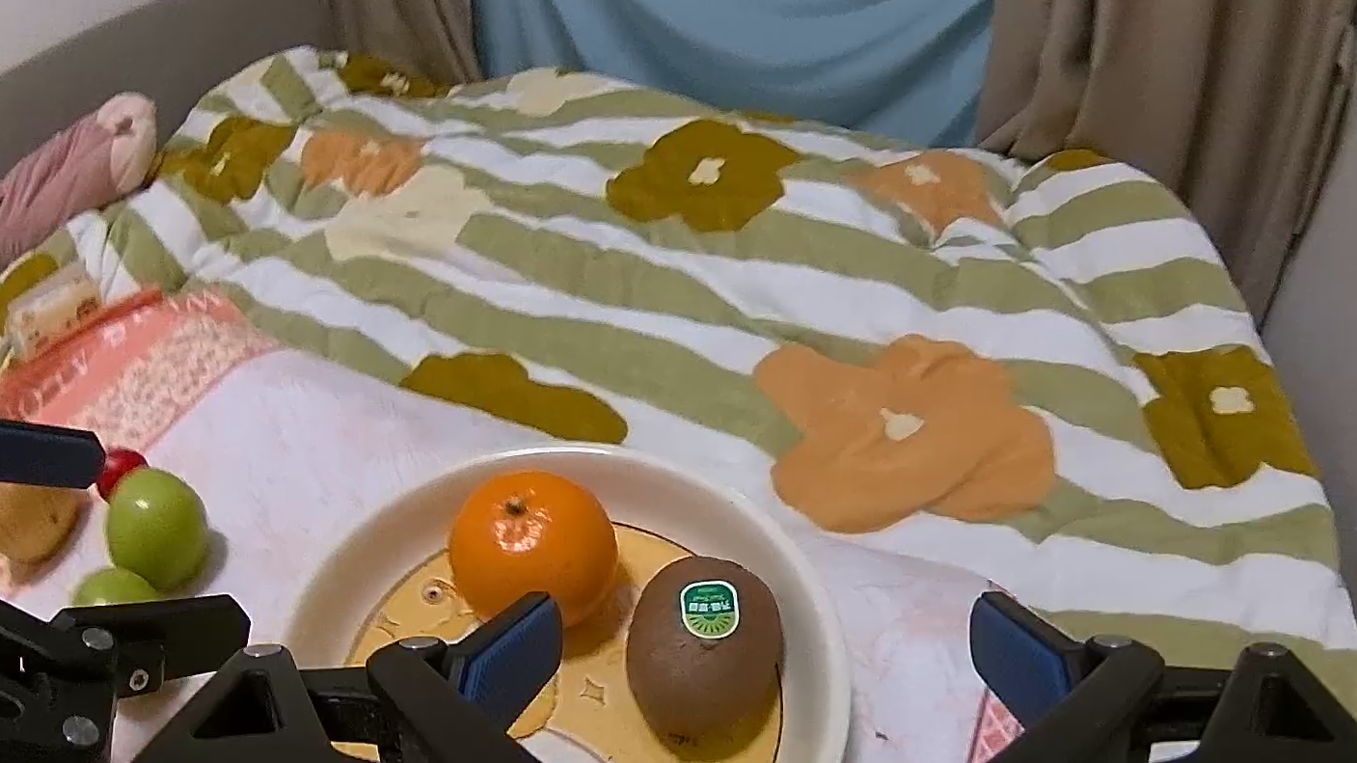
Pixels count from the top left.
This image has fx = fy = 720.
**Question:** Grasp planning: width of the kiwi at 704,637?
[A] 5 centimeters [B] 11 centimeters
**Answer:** A

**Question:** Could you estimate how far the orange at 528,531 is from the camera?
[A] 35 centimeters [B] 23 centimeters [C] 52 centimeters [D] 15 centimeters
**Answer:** B

